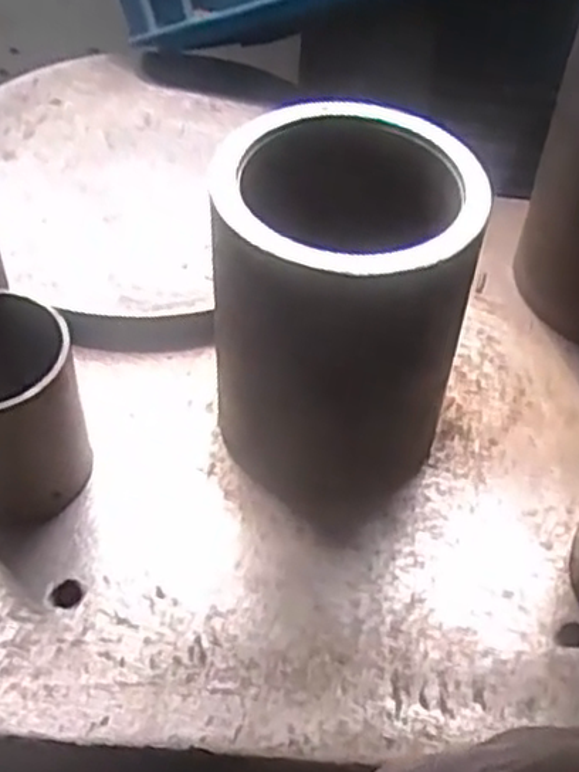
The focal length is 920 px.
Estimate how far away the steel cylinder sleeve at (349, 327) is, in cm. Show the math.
Edges: (344, 99), (344, 507)
Actual span ≈ 18.7 cm
Apparent span = 507 − 99 = 408 px
Depth = focal length × actual span / apparent span = 920 × 18.7 / 408 = 42.2 cm
